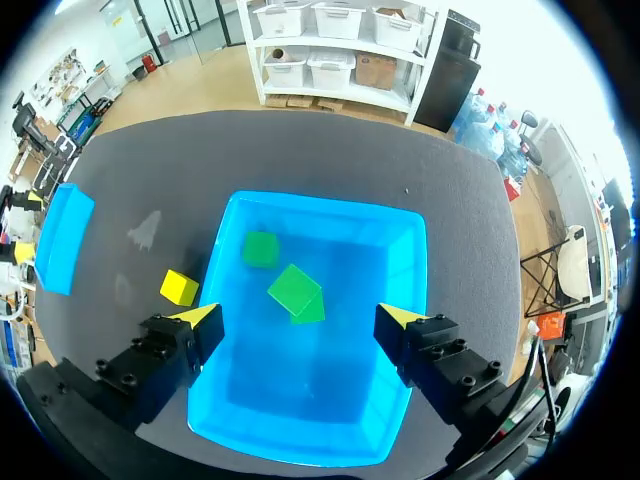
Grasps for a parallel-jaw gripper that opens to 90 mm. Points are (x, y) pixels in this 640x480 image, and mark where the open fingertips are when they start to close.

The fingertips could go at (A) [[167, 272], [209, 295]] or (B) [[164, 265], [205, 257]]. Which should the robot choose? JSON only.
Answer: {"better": "A", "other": "slips"}

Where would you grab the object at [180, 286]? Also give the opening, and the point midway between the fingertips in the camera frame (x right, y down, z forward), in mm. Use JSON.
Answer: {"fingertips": [[164, 299], [203, 269]], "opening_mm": 70, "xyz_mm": [-146, 61, 212]}

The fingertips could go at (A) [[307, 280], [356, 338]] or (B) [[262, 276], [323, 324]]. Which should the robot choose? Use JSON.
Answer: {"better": "B", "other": "finger_hits_object"}

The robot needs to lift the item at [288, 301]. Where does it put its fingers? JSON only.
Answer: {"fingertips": [[275, 273], [321, 311]]}

